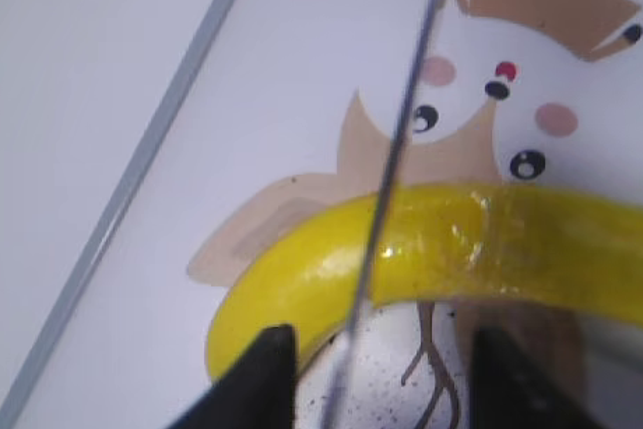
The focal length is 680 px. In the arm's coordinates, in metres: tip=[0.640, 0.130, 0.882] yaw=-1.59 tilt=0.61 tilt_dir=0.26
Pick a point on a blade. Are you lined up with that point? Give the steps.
Blade: at (347, 337)
Spot straight below the gripper: (437, 371)
Offset right in the picture ≈ -0.028 m
Offset up in the picture ≈ 0.009 m
Picture right, in the arm's axes = (cos(yaw), sin(yaw)) = (cos(-1.59), sin(-1.59)) = (-0.019, -1.000)
Picture up, in the arm's axes = (-sin(yaw), cos(yaw)) = (1.000, -0.019)
Move = offset right * picture right + offset up * picture up = -0.028 * (-0.019, -1.000) + 0.009 * (1.000, -0.019) = (0.010, 0.028) m
New position = tip + move = (0.640, 0.130) + (0.010, 0.028) = (0.650, 0.158) m
Length of the move = sqrt(0.010^2 + 0.028^2) = 0.030 m
Lined up (within 0.02 m)? 0.030 >= 0.02, so no
